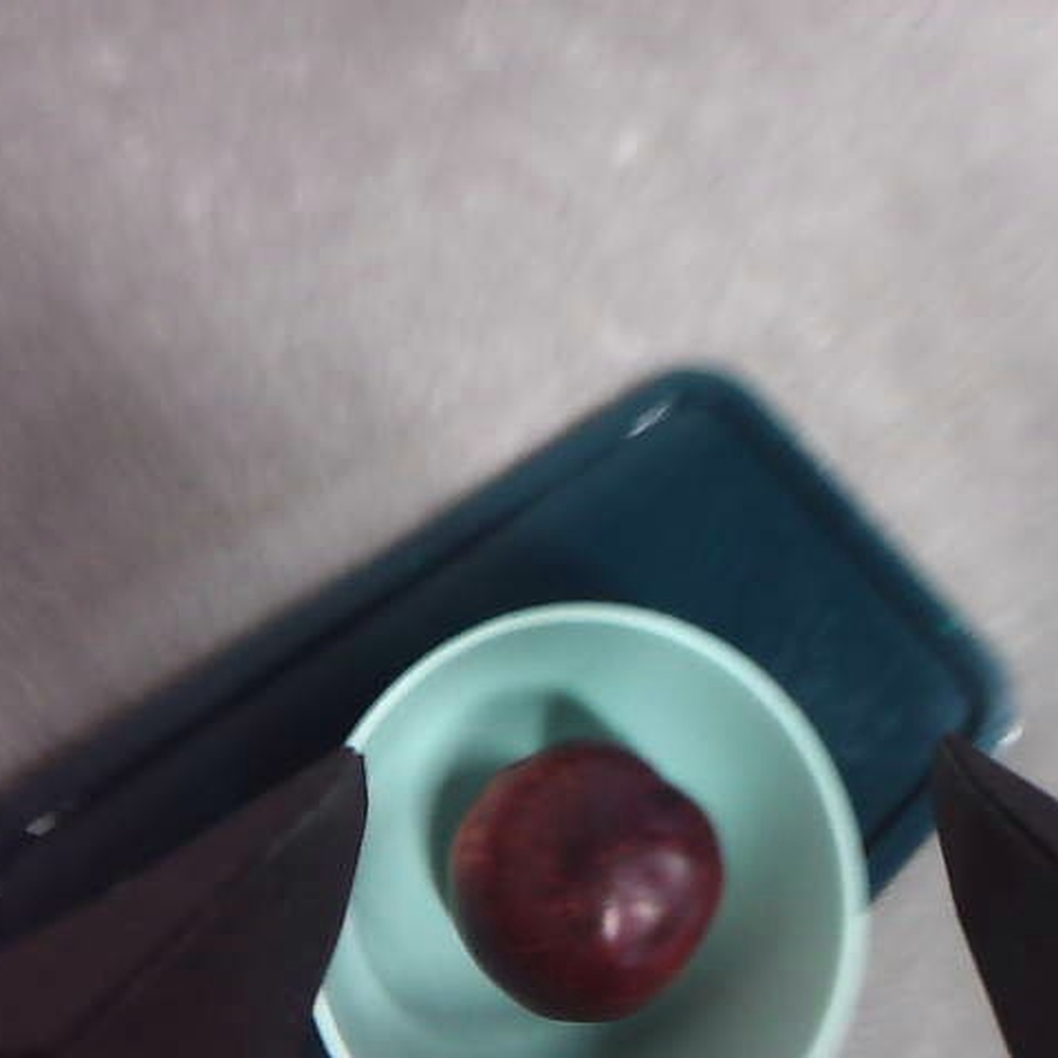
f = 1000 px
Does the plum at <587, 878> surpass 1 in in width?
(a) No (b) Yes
b

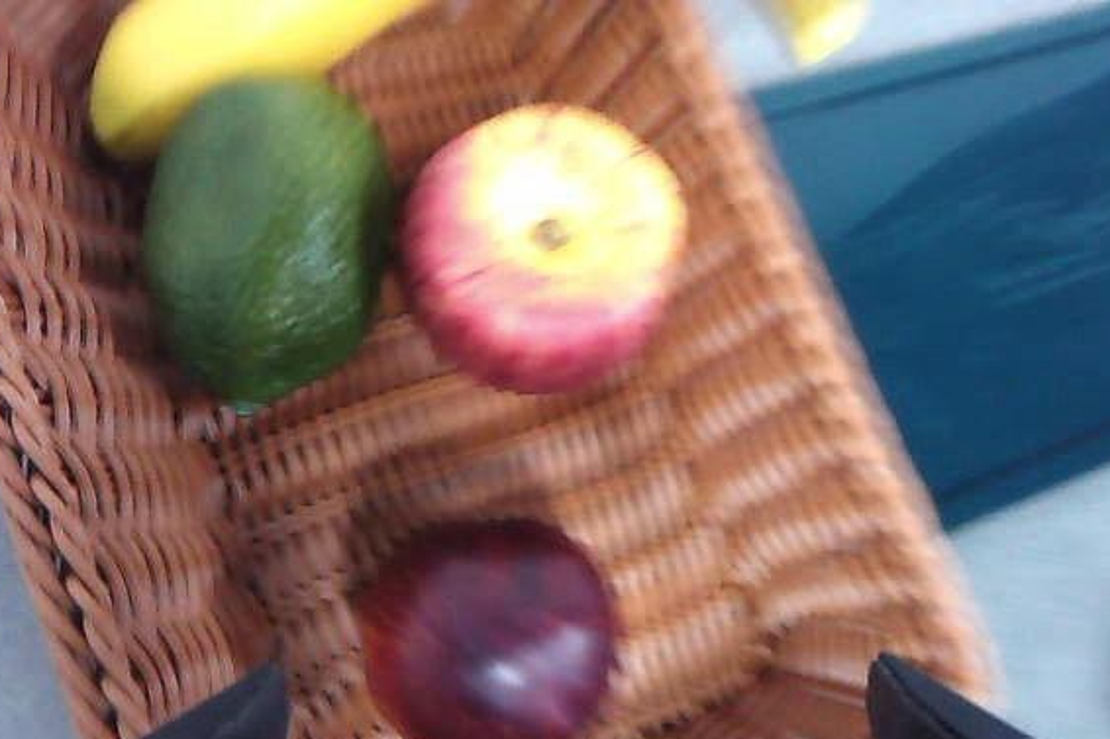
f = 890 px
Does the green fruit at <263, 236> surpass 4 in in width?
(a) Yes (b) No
b

